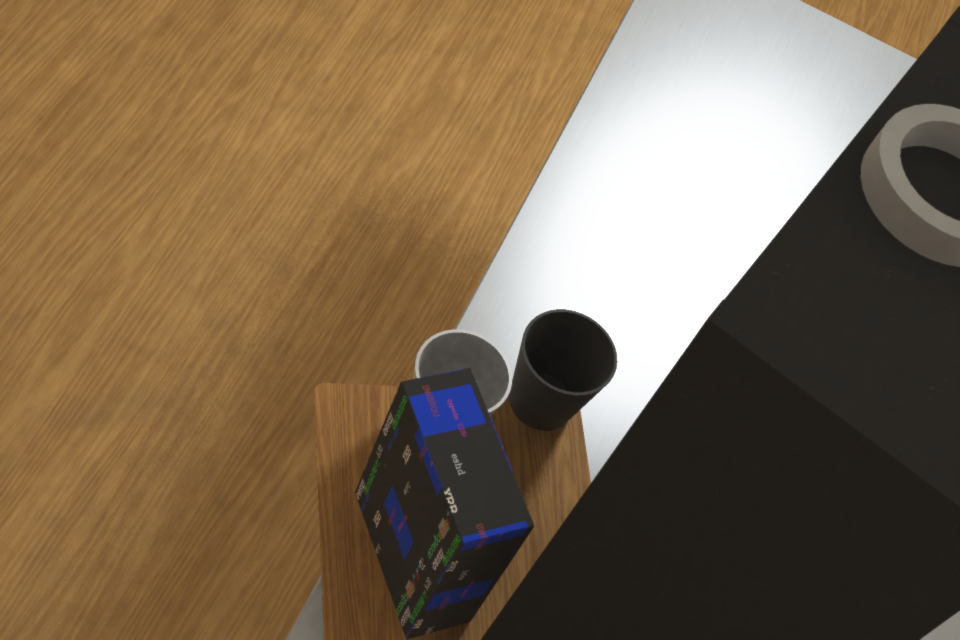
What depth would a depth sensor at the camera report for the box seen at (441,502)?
It's 1.14 meters away.

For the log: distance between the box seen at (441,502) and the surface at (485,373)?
Straight line: 0.25 meters.

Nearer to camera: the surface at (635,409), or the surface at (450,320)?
The surface at (635,409) is closer.

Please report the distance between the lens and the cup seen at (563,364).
Depth: 1.44 meters.

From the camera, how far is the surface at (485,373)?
The camera is 1.37 meters from the surface at (485,373).

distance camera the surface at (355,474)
1.35 meters, roughly.

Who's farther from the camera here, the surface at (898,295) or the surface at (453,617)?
The surface at (453,617) sits farther back.

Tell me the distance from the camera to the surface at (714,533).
The depth is 0.91 meters.

